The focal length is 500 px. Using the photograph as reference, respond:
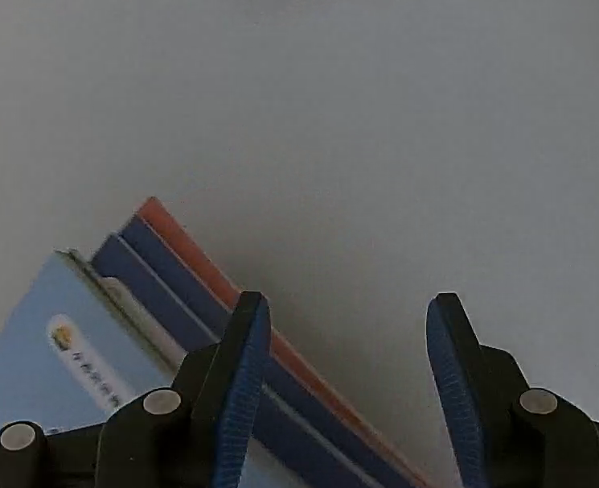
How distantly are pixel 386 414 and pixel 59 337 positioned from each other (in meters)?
0.112

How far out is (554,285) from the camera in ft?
0.530

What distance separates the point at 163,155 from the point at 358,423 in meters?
0.146

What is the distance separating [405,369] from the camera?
170mm

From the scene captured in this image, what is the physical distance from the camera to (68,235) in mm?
222

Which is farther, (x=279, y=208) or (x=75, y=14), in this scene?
(x=75, y=14)

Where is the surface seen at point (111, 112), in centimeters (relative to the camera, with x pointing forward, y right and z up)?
(23.4, -9.7, 6.4)

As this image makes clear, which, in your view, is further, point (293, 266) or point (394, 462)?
point (293, 266)

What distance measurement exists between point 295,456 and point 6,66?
0.297 metres

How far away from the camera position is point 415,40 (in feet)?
0.653

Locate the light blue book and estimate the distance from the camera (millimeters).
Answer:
[56,399], 135 millimeters

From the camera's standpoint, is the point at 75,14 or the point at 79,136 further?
the point at 75,14

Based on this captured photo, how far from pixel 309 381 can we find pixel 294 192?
0.270ft

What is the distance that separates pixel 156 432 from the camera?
0.074 meters

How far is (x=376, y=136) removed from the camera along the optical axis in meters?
0.193

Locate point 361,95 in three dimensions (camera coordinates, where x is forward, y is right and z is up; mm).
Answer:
(199, 26, 62)

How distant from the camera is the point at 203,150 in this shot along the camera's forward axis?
213mm

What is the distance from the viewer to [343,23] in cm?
21.0
